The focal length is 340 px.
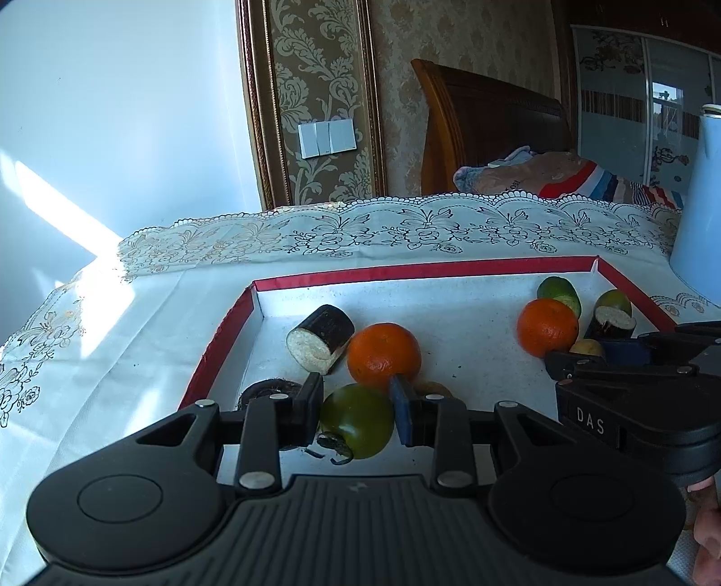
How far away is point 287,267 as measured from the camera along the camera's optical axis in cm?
35.4

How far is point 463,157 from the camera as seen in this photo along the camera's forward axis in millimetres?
1064

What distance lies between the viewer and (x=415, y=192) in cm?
118.2

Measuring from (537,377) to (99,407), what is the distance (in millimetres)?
310

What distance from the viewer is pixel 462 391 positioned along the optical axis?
190 mm

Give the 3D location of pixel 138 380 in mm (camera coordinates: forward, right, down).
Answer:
(215, -168, 62)

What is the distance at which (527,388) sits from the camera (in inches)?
7.22

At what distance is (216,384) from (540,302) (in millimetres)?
215

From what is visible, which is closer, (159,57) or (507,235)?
(507,235)

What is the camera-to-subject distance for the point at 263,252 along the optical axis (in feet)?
1.318

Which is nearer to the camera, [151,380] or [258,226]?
[151,380]

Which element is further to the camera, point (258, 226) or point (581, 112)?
point (581, 112)

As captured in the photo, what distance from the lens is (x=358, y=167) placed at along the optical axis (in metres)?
0.915

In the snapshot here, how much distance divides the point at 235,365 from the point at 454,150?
3.497ft

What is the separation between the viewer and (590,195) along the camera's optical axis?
1156mm

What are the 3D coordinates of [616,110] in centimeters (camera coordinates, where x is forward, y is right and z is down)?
(214.8, 253.5, -185.2)

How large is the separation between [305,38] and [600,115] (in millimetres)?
3253
